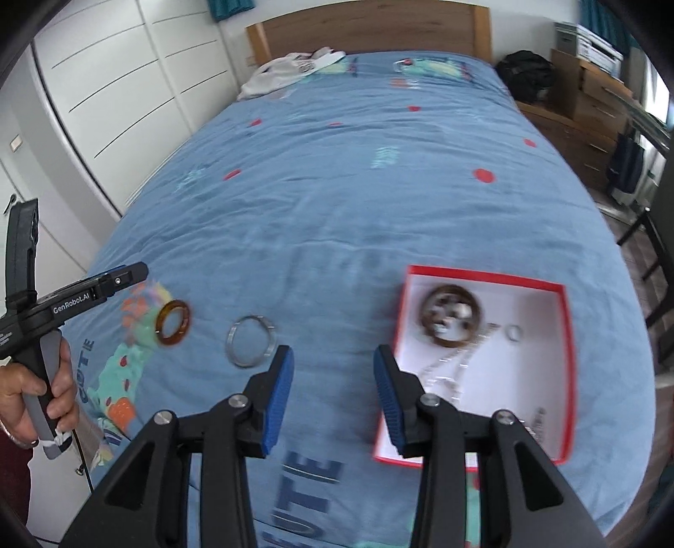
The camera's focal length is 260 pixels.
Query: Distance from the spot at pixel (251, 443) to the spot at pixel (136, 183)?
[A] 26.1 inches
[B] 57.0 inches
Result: B
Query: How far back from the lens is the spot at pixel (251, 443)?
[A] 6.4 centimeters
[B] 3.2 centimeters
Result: A
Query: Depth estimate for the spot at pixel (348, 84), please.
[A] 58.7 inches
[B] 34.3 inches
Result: B
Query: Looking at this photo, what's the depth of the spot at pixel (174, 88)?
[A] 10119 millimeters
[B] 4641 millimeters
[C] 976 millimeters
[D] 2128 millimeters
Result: C
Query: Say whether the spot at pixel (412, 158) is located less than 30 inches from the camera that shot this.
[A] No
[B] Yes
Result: B
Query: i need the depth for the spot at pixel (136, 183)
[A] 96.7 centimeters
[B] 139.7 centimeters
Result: A
